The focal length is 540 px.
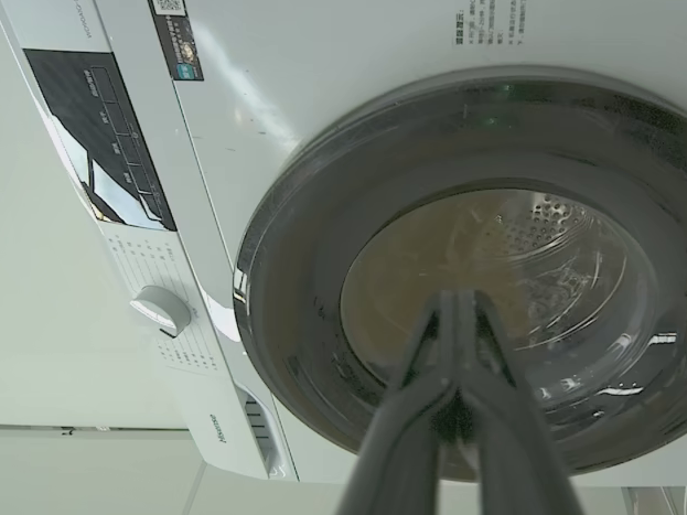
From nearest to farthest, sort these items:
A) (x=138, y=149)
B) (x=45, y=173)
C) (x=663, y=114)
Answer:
(x=663, y=114) → (x=138, y=149) → (x=45, y=173)

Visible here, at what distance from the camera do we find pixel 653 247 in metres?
0.423

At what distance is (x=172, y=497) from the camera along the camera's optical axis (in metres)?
1.463

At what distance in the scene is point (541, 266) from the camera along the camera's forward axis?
0.532m

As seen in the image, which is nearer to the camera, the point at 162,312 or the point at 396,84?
the point at 396,84

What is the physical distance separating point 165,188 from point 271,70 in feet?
0.481

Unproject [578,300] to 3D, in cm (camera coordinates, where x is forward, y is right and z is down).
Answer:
(54.9, 24.8, 4.6)

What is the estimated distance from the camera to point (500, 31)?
14.12 inches

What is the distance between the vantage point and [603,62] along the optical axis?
14.02 inches

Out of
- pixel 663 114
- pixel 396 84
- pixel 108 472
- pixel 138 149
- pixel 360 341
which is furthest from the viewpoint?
pixel 108 472

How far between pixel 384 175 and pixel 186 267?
23.1 centimetres

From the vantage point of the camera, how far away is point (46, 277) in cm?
129.4

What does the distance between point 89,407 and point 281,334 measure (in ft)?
4.102

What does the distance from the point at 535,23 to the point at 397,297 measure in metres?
0.287

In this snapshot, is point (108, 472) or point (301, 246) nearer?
point (301, 246)

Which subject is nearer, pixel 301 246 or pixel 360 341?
pixel 301 246

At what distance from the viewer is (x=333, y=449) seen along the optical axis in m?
0.672

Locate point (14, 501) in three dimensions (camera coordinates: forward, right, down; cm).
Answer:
(154.6, -84.3, 63.4)

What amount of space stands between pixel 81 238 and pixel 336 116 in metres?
0.951

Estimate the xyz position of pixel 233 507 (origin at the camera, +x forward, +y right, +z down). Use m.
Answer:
(1.402, -0.271, 0.622)

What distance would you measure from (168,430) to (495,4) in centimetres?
153.2

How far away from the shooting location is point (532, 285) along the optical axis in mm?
546

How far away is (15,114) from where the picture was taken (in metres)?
1.065
